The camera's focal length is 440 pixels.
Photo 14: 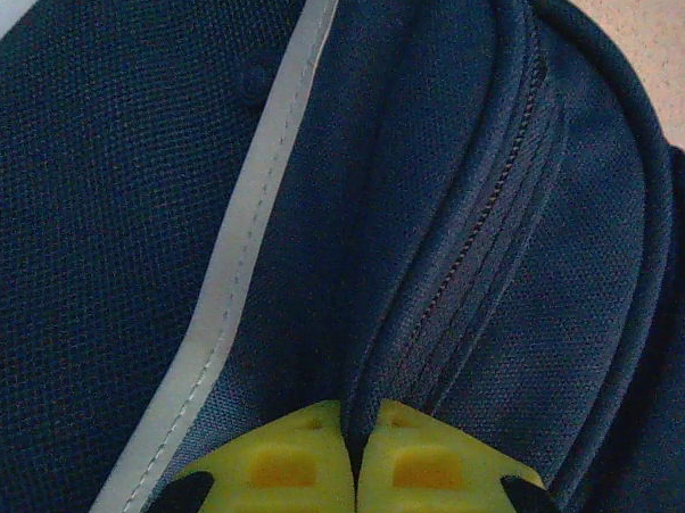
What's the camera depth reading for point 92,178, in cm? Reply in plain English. From where the picture was taken, point 92,178 is about 10.6 cm away.
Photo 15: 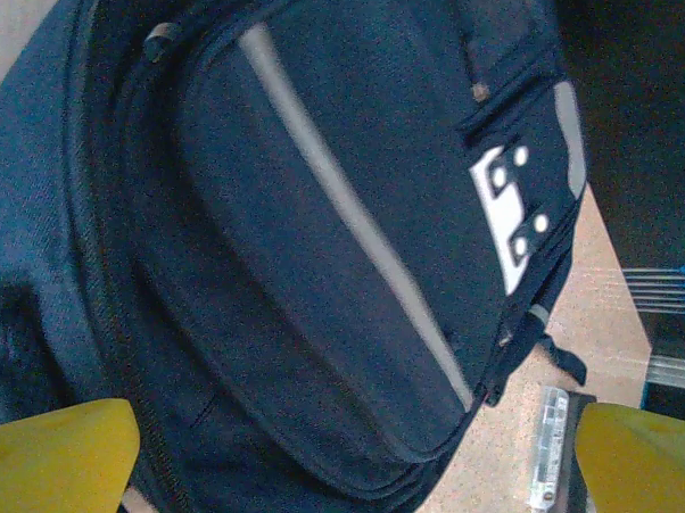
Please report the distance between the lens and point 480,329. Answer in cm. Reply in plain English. The camera sees point 480,329 at a depth of 28.5 cm.
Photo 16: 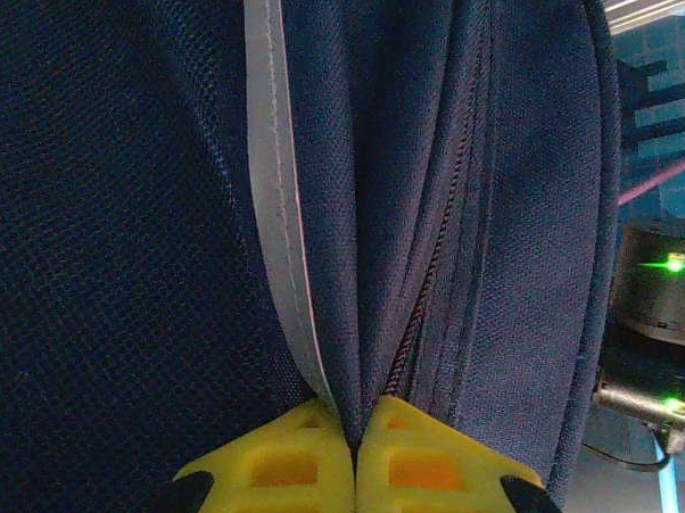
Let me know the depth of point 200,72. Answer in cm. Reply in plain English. The camera is separated from point 200,72 by 9.1 cm.
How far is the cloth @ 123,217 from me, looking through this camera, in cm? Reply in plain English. The estimated depth of the cloth @ 123,217 from the camera is 9.5 cm.
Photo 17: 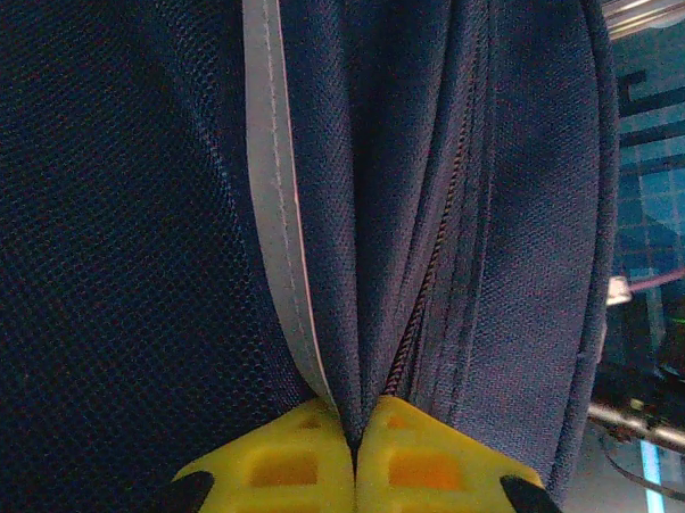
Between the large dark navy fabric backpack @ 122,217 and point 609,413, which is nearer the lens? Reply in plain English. Between point 609,413 and the large dark navy fabric backpack @ 122,217, the one closer to the camera is the large dark navy fabric backpack @ 122,217.
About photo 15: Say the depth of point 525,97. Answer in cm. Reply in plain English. From where the picture was taken, point 525,97 is about 34.1 cm away.
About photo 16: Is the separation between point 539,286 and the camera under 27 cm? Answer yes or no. Yes
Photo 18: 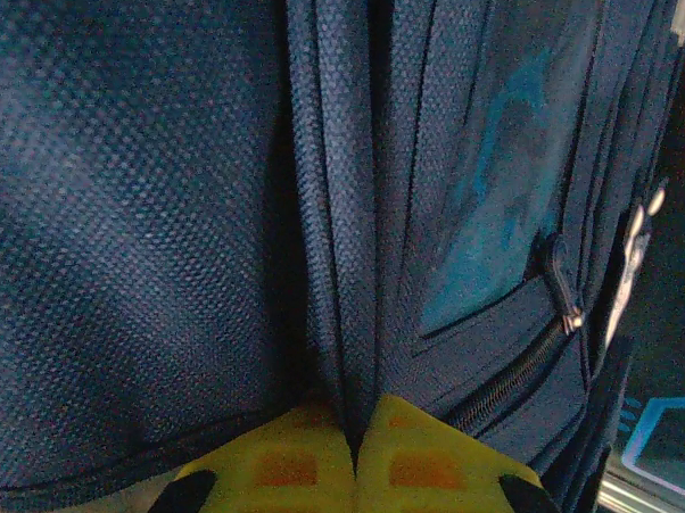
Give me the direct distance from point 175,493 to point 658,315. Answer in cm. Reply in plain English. Between point 175,493 and point 658,315, the distance is 51.8 cm.
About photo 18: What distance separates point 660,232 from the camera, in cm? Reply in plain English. The camera sees point 660,232 at a depth of 38.0 cm.
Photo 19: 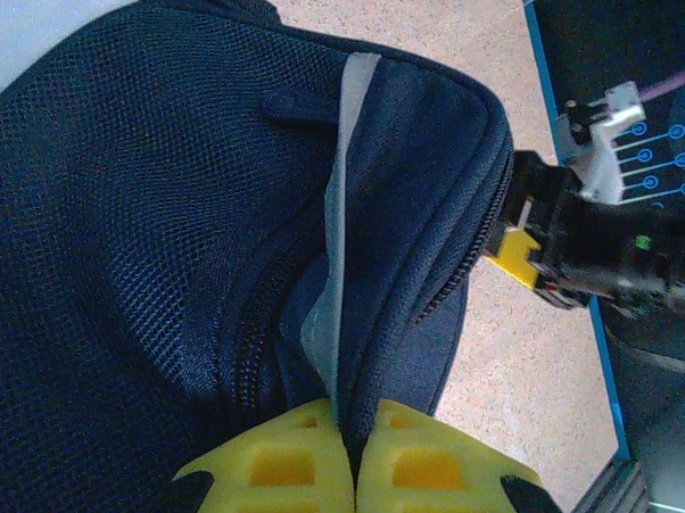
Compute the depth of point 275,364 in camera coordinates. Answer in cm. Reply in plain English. From the look of it, point 275,364 is 11.3 cm from the camera.
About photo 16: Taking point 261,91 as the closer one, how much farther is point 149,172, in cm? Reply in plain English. Relative to the camera, point 149,172 is deeper than point 261,91 by 2.1 cm.
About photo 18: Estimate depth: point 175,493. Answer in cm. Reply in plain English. The distance from the camera to point 175,493 is 5.8 cm.
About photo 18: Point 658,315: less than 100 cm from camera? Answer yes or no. Yes
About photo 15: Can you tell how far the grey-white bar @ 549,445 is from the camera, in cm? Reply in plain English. From the look of it, the grey-white bar @ 549,445 is 47.7 cm from the camera.
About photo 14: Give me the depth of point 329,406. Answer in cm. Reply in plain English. Point 329,406 is at a depth of 8.5 cm.
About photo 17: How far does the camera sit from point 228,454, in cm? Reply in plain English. Seen from the camera, point 228,454 lies at a depth of 6.7 cm.
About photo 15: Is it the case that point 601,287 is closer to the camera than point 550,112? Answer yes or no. No
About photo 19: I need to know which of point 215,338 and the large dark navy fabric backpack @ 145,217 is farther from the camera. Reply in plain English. Of point 215,338 and the large dark navy fabric backpack @ 145,217, the more distant from the viewpoint is the large dark navy fabric backpack @ 145,217.
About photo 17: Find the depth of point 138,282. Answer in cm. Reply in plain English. The z-distance from the camera to point 138,282 is 10.0 cm.
